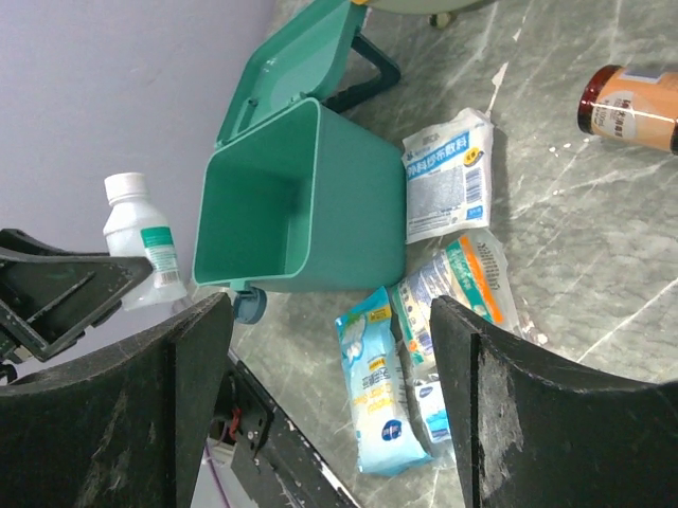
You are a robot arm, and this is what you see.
If the arm adds an item to the right end of the row formed by the brown bottle at 627,105 and the white bottle at 135,230, which one does it go next to, the brown bottle at 627,105 or the white bottle at 135,230?
A. the white bottle
B. the brown bottle
B

Turn the image upside down: which of the white bottle at 135,230 or the brown bottle at 627,105 would now appear higher?
A. the white bottle
B. the brown bottle
A

The brown bottle at 627,105 would fall on which page of a book spread, left or right, if the image is printed as-is?
A. right
B. left
A

